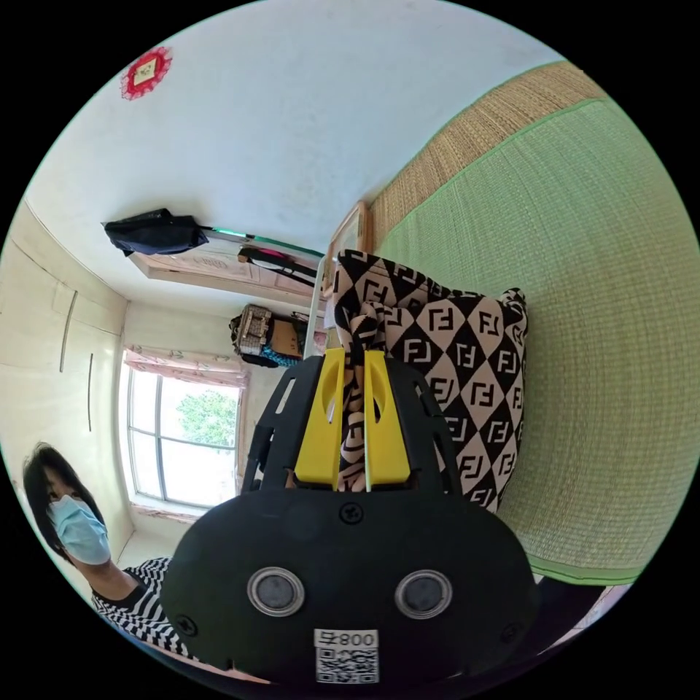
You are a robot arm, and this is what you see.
Input: Between pixel [263, 187] and pixel [302, 219], which is nearer the lens?
Output: pixel [263, 187]
Input: Which of these is closer to the viewer: pixel [196, 340] or pixel [303, 217]?
Output: pixel [303, 217]
Input: Judge whether pixel [345, 239] lies more than 40cm away from the camera. (yes/no)
Output: Yes
Input: Depth to pixel [205, 298], please. Measure in centimetres.
Output: 203.2
Input: Is pixel [292, 358] less than 590cm out from the lens? (yes/no)
Output: Yes
Input: Length of the straight line joining pixel [292, 358] and pixel [303, 217]? Measure in centimetres.
Output: 185.0
